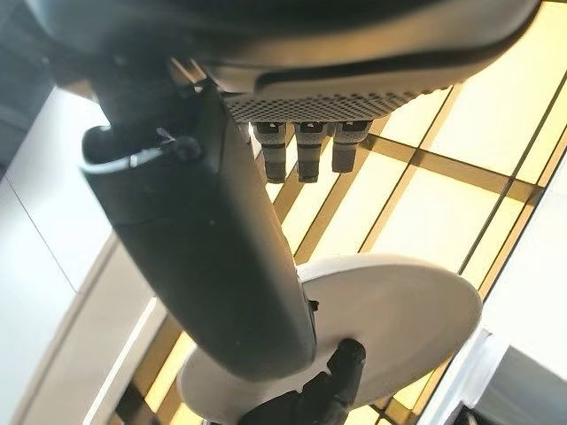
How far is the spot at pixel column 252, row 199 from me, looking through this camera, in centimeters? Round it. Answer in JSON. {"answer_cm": 6}
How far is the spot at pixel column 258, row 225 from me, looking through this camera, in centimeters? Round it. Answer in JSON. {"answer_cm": 6}
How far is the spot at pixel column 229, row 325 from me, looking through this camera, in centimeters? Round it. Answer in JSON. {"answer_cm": 7}
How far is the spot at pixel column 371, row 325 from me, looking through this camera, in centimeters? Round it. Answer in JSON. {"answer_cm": 22}
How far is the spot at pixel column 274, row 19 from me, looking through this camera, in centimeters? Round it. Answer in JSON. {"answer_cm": 4}
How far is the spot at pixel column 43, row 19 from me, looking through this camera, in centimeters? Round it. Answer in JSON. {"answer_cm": 4}
